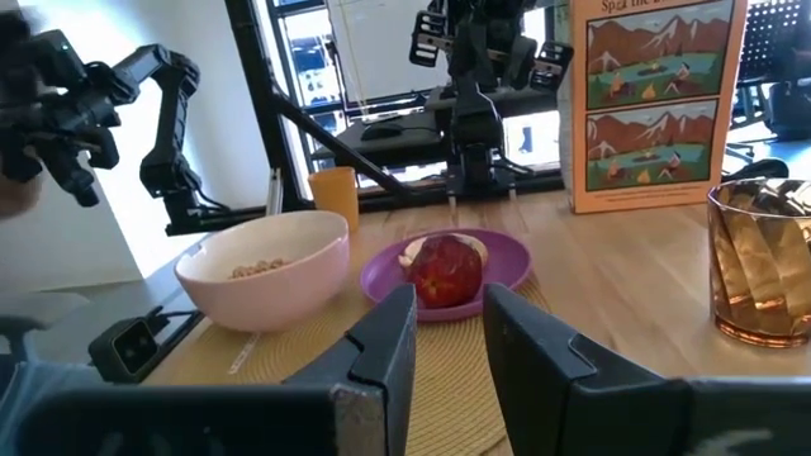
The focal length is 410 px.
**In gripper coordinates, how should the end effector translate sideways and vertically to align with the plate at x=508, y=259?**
right 9.7 cm; down 14.3 cm

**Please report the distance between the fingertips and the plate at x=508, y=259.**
37.7 cm

